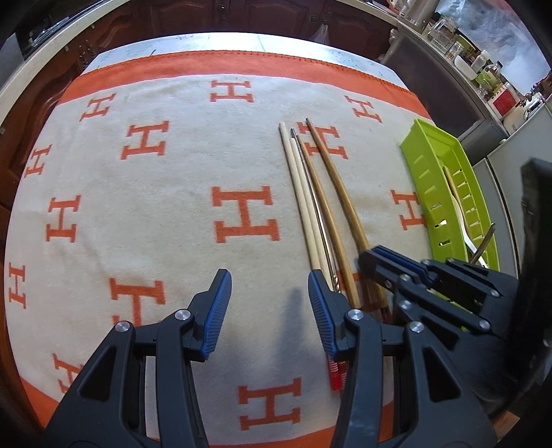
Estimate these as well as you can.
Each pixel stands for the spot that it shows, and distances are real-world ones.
What distance separates pixel 233,252 from pixel 413,84? Round it.
37 inches
What distance separates pixel 431,216 from pixel 180,174? Round it.
10 inches
What distance separates pixel 112,186 from pixel 371,233? Round it.
9 inches
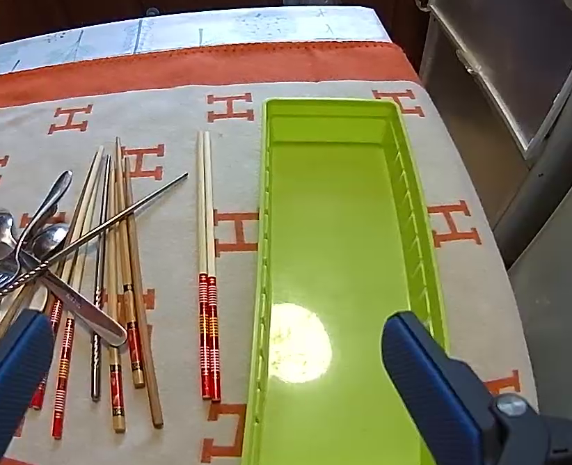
What distance separates pixel 496,44 from pixel 287,129? Round it.
25 inches
What distance separates pixel 8,101 from pixel 463,244? Round it.
21 inches
What distance separates pixel 85,337 from pixel 274,206? Round it.
7 inches
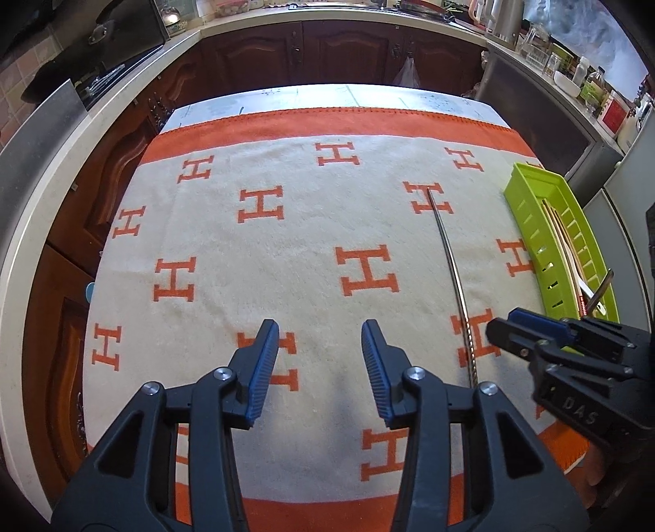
What distance separates pixel 507,264 from pixel 512,388? Round it.
5 inches
What distance separates pixel 141,205 from pixel 263,459? Round it.
12 inches
What distance separates pixel 404,114 from pixel 295,397? Round it.
15 inches
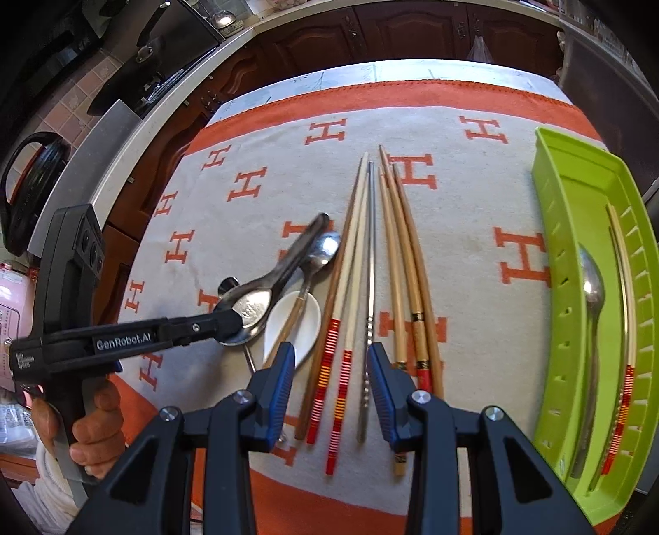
What distance separates pixel 155,187 from pixel 315,268? Round it.
17 inches
What distance separates pixel 307,86 from pixel 232,312? Round it.
15 inches
What distance separates pixel 391,438 from pixel 291,274? Round it.
6 inches
